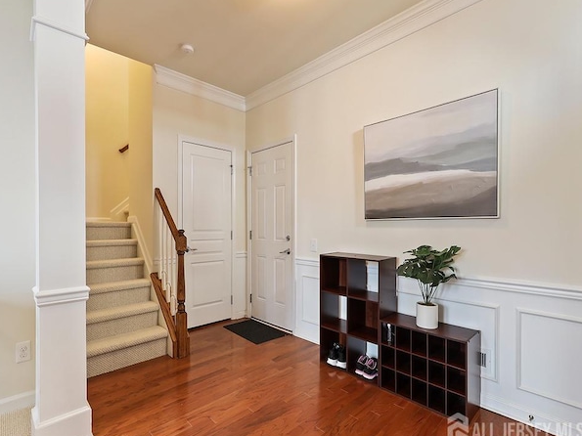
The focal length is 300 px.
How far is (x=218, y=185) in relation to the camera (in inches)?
147

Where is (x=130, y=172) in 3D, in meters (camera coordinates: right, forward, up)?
(-1.99, 3.72, 0.56)

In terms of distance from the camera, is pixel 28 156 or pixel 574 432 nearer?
pixel 574 432

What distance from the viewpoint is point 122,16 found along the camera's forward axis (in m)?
2.39

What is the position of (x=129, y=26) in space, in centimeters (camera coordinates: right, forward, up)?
(-134, 252, 159)

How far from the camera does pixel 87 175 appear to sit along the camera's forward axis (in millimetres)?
4142

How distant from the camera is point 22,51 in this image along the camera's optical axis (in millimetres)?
2067

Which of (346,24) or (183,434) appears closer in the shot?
(183,434)

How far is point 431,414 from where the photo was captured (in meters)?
1.93

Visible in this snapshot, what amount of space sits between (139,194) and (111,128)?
150cm

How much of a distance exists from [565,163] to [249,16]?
236cm

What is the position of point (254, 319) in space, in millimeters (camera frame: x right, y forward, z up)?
(-462, 3801, -1284)

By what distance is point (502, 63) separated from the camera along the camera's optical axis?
77.8 inches

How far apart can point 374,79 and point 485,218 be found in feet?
4.81

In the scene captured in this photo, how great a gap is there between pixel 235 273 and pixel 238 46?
2528 mm

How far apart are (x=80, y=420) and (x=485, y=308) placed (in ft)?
8.34

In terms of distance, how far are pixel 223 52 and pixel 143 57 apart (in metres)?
0.82

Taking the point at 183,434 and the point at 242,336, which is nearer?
the point at 183,434

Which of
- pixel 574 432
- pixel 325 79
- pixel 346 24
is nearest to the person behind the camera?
pixel 574 432

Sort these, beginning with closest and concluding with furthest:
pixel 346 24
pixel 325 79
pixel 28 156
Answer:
pixel 28 156
pixel 346 24
pixel 325 79

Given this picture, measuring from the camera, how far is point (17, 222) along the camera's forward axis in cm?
202

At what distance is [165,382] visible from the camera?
2.27 meters

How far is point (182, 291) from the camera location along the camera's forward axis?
108 inches
